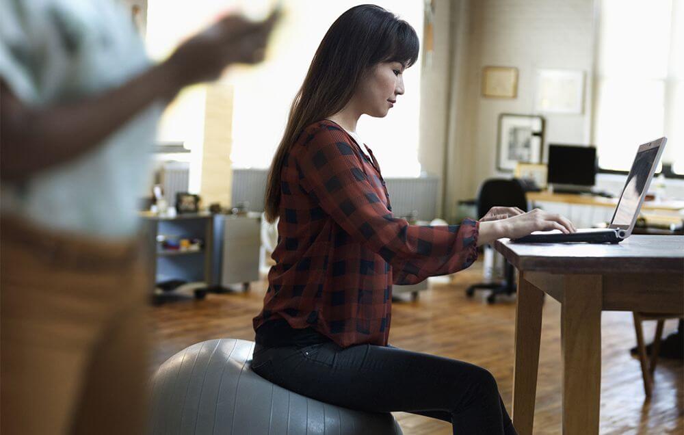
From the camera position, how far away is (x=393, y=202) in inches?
342

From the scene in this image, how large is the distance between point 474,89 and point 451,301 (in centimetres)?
412

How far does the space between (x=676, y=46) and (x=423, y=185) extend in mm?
2953

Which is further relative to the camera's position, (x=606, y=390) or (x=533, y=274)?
(x=606, y=390)

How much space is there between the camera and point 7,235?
1.22ft

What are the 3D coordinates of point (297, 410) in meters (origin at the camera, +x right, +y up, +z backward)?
(-0.09, -0.37, -1.58)

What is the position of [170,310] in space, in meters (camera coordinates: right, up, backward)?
(-1.08, -0.59, -5.14)

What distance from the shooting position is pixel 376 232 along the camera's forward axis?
1.52m

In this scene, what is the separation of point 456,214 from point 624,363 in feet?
16.7

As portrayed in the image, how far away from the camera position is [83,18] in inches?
15.8

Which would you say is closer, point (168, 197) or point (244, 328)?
point (244, 328)

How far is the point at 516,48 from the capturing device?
9.15 metres

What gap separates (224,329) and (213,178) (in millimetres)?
1741

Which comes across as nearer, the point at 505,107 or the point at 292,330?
the point at 292,330

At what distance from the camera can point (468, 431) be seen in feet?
5.08

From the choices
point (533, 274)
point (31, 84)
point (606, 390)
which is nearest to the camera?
point (31, 84)

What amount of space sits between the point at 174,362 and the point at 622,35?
807cm

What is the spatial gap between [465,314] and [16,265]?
5217 mm

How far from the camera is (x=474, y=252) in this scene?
61.1 inches

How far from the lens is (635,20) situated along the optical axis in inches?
340

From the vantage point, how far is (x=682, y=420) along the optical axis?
336 cm

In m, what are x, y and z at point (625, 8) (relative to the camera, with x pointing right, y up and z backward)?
(3.01, 2.22, -8.71)

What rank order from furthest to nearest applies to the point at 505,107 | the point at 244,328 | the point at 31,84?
the point at 505,107
the point at 244,328
the point at 31,84
